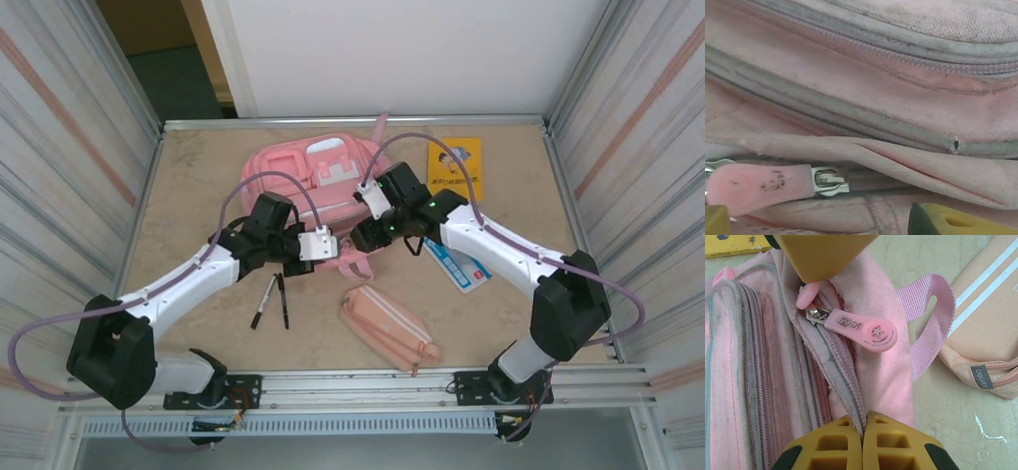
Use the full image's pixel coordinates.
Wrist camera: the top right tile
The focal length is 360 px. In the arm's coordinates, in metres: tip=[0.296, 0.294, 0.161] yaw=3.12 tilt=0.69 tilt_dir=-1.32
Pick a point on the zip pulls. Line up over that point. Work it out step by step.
Zip pulls: at (757, 185)
Where the gripper would land: (833, 211)
Error right in the image: about -0.021 m
Error up in the image: about 0.009 m
Image right, in the arm's axes = (cos(yaw), sin(yaw)) = (cos(3.12), sin(3.12)) = (-1.000, 0.022)
Image up, in the arm's axes = (-sin(yaw), cos(yaw)) = (-0.022, -1.000)
Move = error right * image right + error up * image up = -0.021 * (-1.000, 0.022) + 0.009 * (-0.022, -1.000) = (0.021, -0.009) m
Goal = tip + move = (0.296, 0.294) + (0.021, -0.009) = (0.317, 0.285) m
Distance to move = sqrt(0.021^2 + (-0.009)^2) = 0.023 m
Lined up before the move (within 0.02 m)? 0.023 >= 0.02, so no
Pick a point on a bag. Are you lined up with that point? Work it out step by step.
Bag: at (848, 12)
Where the gripper would land: (833, 211)
Error right in the image: about 0.005 m
Error up in the image: about 0.064 m
Image right, in the arm's axes = (cos(yaw), sin(yaw)) = (cos(3.12), sin(3.12)) = (-1.000, 0.022)
Image up, in the arm's axes = (-sin(yaw), cos(yaw)) = (-0.022, -1.000)
Move = error right * image right + error up * image up = 0.005 * (-1.000, 0.022) + 0.064 * (-0.022, -1.000) = (-0.006, -0.064) m
Goal = tip + move = (0.296, 0.294) + (-0.006, -0.064) = (0.290, 0.230) m
Distance to move = sqrt((-0.006)^2 + (-0.064)^2) = 0.064 m
Lined up (within 0.02 m)? 0.064 >= 0.02, so no
